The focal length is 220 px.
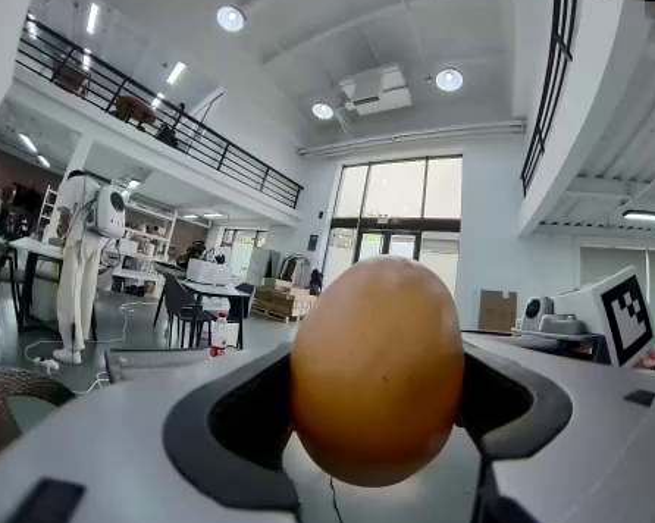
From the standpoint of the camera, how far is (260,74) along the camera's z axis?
435.0cm

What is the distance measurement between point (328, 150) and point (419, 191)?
2755 millimetres

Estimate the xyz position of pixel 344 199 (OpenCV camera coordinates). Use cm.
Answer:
(42.7, -167.6, 581.4)

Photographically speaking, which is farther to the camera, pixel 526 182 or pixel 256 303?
pixel 256 303

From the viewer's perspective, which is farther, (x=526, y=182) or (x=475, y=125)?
(x=475, y=125)

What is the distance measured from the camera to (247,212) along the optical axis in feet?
18.919

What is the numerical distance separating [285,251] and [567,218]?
6.389 meters

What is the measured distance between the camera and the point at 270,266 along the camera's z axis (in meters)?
6.013

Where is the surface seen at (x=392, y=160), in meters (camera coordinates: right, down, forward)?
(1.607, -2.561, 5.103)

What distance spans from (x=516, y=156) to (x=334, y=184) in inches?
174.51

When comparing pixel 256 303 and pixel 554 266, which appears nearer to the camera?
pixel 554 266

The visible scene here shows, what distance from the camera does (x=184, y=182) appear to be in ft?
13.769

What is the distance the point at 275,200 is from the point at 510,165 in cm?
540.6

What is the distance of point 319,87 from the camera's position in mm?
4562

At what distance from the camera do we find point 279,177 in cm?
578.2

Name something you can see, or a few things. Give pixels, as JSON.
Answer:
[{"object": "food", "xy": [376, 370]}]

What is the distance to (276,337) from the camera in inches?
134.52

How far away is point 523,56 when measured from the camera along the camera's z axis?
164.5 cm
